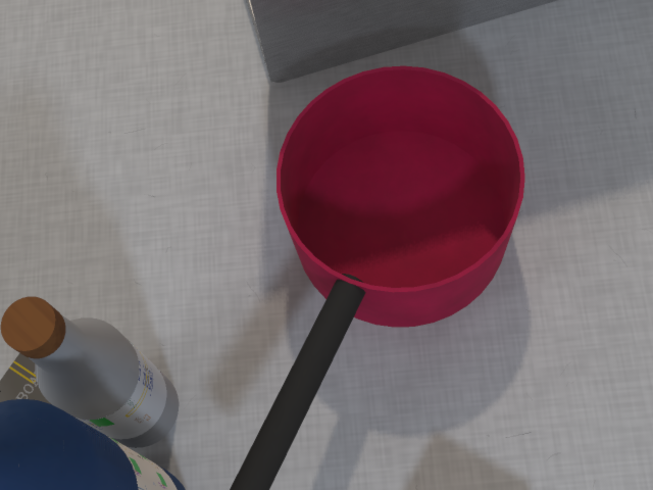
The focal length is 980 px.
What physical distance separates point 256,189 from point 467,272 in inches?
8.34

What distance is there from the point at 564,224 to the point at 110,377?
1.204 ft

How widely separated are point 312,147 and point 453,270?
141 mm

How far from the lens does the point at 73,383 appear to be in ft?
1.854

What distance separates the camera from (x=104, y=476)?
0.491 meters

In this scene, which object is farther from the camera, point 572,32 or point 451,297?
point 572,32

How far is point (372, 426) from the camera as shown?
0.711 m

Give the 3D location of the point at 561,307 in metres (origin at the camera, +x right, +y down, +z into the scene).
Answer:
(0.174, 0.046, 0.730)

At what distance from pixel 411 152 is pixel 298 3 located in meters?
0.157

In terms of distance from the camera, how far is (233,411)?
722 millimetres

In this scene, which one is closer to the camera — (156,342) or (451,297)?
(451,297)

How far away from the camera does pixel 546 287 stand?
29.01 inches

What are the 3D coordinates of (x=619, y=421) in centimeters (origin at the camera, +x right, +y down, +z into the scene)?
(20.7, 12.4, 69.9)

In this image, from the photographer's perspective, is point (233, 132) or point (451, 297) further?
point (233, 132)

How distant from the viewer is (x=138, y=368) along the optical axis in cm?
61.7

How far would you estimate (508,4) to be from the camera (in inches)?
31.45

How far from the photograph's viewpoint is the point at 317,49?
2.540ft
